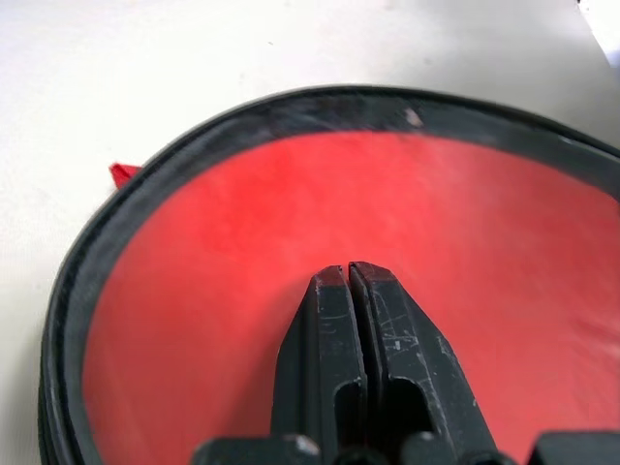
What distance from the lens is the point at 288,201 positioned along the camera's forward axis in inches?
4.89

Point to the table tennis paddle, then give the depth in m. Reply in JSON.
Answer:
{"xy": [407, 243], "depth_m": 0.119}

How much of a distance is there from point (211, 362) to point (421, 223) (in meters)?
0.075

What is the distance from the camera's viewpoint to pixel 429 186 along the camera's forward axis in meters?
0.132

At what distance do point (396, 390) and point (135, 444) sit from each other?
0.059 meters

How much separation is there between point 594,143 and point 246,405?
0.469ft

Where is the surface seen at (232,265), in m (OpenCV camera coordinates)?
(-0.023, 0.009, 0.111)

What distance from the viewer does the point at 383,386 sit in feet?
0.202

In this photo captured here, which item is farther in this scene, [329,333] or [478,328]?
[478,328]

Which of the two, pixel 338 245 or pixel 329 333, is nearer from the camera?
pixel 329 333

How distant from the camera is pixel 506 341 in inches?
4.09

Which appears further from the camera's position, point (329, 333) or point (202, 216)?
point (202, 216)

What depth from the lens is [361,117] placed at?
0.143m

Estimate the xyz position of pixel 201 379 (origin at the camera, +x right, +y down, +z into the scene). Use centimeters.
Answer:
(-2.7, 3.5, 9.3)

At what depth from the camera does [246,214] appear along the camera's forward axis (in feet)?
0.394

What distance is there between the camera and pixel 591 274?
0.377 feet

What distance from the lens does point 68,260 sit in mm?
99

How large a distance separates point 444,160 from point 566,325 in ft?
0.217
